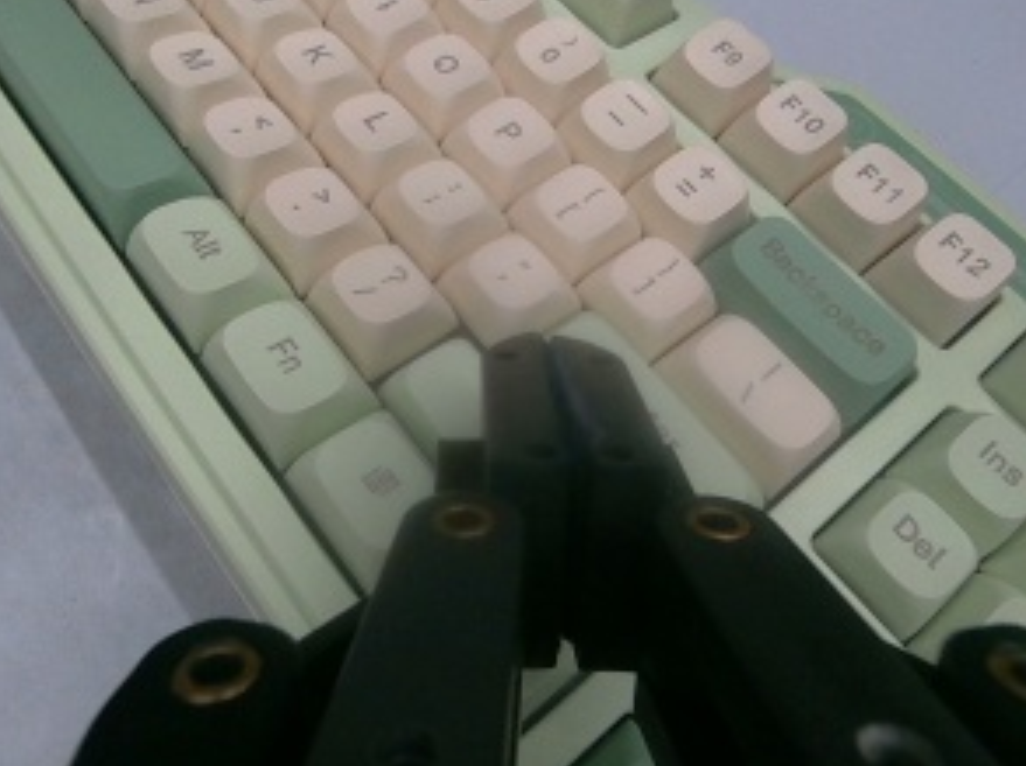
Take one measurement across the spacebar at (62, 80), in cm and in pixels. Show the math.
Actual size ≈ 1.8 cm
Edges: (19, 111), (104, 50)
Size in the image = √((104 - 19)² + (111 - 50)²) = 105 px
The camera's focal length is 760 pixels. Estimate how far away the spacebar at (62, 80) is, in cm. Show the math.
Depth = focal length × actual size / size in the image = 760 × 1.8 / 105 = 13.0 cm
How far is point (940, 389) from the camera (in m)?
0.127
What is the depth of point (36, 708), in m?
0.108
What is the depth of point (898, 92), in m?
0.214
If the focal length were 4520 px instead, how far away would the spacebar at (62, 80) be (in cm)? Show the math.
Depth = focal length × actual size / size in the image = 4520 × 1.8 / 105 = 77.5 cm
